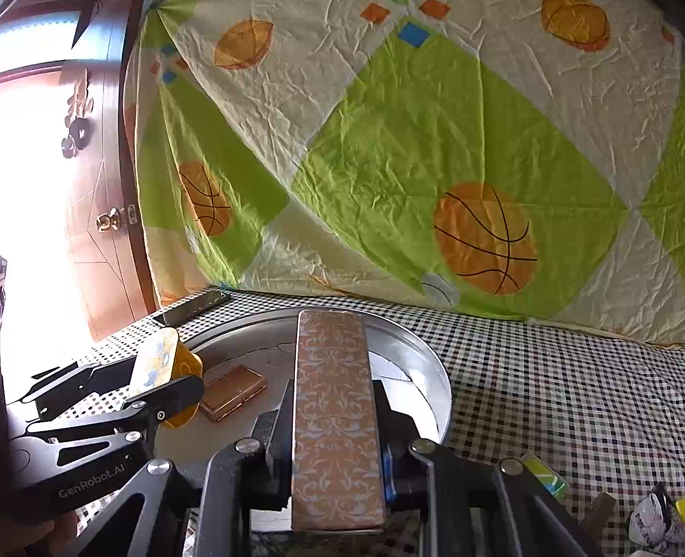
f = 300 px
The direct distance between point column 522, row 213 and the long patterned box at column 335, row 414 works out to 38.6 centimetres.
Of the long patterned box at column 335, row 414 and point column 462, row 197, nearest the camera position is the long patterned box at column 335, row 414.
Between point column 117, row 238 and point column 578, row 218, the lens is nearest to point column 578, row 218.
The range offset of point column 412, row 138 beyond point column 425, row 360 is 11.6 centimetres.
In the real scene, point column 578, row 218 and point column 117, row 238 are separated by 103.9 centimetres, point to point.
Point column 522, row 213 lies at roughly 34.6 centimetres from the camera.
